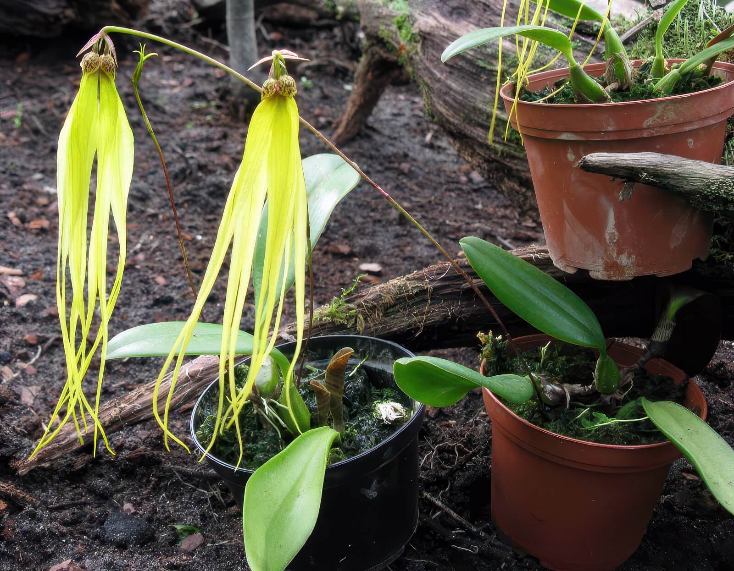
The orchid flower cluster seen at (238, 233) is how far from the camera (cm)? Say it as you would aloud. thirty-six centimetres
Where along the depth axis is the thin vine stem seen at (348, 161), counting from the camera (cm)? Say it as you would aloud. forty-three centimetres
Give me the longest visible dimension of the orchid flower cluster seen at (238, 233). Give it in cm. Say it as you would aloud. eighteen centimetres
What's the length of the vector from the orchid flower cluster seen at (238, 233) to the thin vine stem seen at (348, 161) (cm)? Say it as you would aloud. ten centimetres
